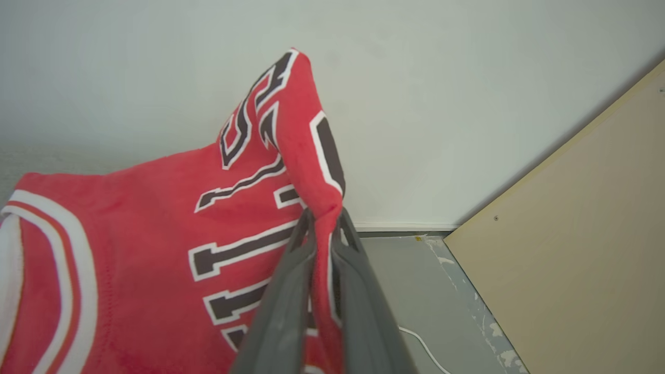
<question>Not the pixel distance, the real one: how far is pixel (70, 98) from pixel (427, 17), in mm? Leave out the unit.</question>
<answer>421</answer>
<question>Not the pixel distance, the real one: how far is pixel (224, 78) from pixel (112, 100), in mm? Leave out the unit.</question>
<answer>130</answer>
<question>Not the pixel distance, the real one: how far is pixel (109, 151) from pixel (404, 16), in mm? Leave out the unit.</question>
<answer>407</answer>
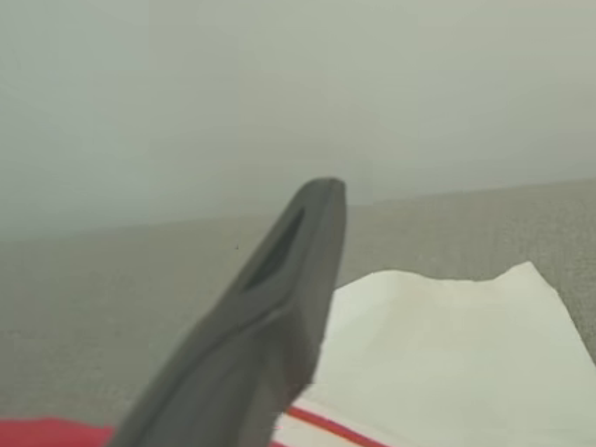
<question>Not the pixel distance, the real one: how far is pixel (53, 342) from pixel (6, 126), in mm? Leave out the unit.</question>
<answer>345</answer>
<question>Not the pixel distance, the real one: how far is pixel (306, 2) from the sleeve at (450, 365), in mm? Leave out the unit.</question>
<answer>338</answer>
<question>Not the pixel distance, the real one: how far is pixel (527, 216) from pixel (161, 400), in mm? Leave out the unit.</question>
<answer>316</answer>
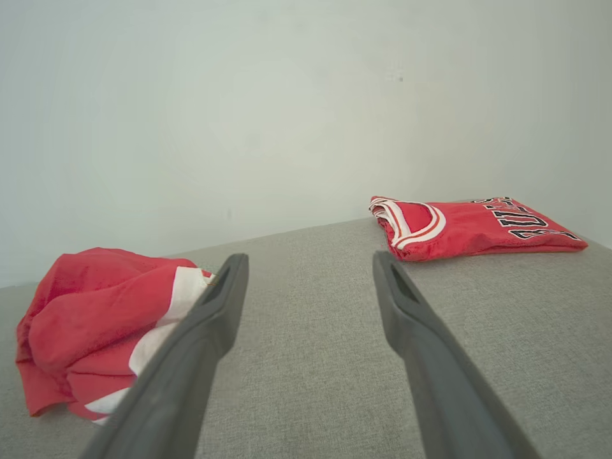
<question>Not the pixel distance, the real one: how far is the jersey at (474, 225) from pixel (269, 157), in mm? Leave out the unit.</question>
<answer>413</answer>
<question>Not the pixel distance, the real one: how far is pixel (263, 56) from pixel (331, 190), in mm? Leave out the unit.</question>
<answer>273</answer>
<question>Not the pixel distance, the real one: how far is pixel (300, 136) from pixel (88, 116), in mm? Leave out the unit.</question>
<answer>391</answer>
